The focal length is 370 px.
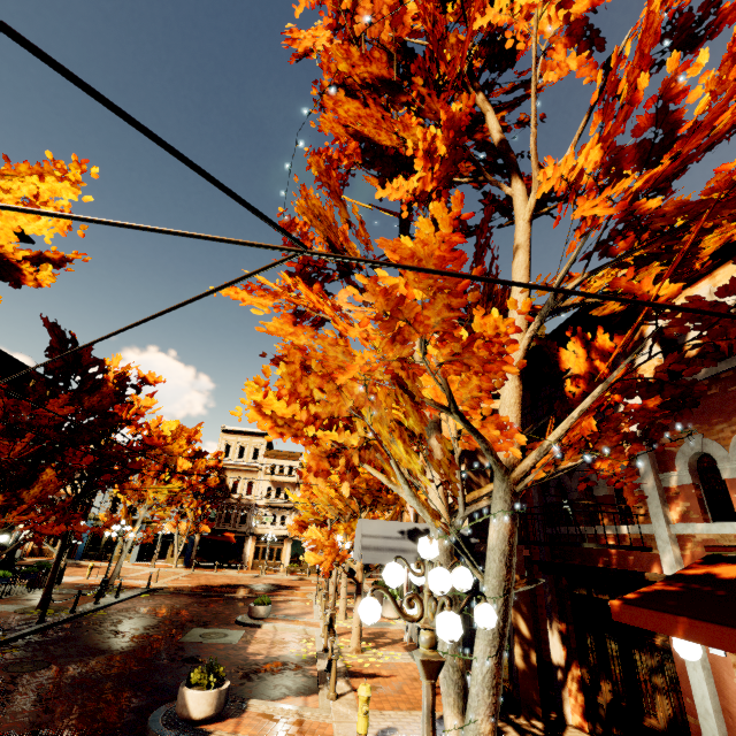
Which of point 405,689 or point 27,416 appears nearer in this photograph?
point 405,689

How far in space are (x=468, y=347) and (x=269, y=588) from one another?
1177 inches

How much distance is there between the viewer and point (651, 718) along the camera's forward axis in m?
7.02

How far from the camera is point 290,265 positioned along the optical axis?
9523mm

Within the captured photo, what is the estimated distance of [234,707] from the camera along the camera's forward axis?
8273mm

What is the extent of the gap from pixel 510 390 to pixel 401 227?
4971 mm

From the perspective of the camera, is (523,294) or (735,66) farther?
(523,294)

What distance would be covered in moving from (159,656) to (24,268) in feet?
38.9

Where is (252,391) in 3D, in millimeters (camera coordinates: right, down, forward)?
(-1845, 376, 5875)

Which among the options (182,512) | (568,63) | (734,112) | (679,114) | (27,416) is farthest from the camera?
(182,512)

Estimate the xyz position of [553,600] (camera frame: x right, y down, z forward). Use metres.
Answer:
(4.88, 6.12, 9.67)

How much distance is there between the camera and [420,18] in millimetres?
7383

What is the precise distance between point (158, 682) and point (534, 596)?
1326 centimetres

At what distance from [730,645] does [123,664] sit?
46.5 feet

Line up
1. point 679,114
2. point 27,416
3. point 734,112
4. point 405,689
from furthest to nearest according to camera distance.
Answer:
point 27,416
point 405,689
point 679,114
point 734,112

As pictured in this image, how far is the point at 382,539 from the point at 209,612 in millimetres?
12424

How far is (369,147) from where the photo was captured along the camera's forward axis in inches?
305

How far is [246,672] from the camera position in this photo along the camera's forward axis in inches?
426

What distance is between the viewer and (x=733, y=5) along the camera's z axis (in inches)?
184

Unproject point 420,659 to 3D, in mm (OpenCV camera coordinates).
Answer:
(514, 2864, 3615)

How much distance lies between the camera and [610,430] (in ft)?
14.4

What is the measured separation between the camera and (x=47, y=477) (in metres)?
12.4
